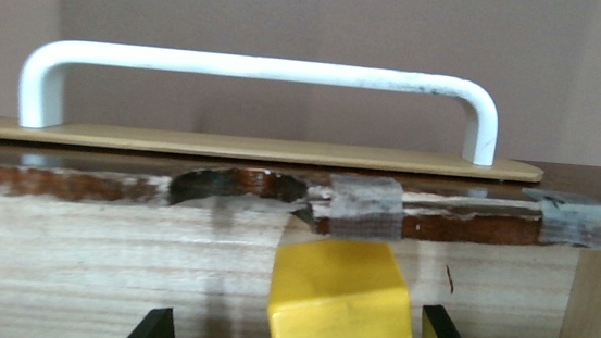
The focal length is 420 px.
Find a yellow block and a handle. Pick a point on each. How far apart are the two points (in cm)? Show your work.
Yellow block: pixel (339, 304), depth ~ 13.9 cm
Handle: pixel (42, 77), depth ~ 13.9 cm
Difference across the image ~ 12.5 cm
Depth difference = 13.9 - 13.9 = 0.0 cm
Straight-line distance = sqrt(difference across the image**2 + depth difference**2) = sqrt(12.5**2 + 0.0**2) = 12.5 cm
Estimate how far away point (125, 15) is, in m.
0.271
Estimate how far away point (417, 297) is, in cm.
19.7
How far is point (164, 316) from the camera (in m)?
0.140
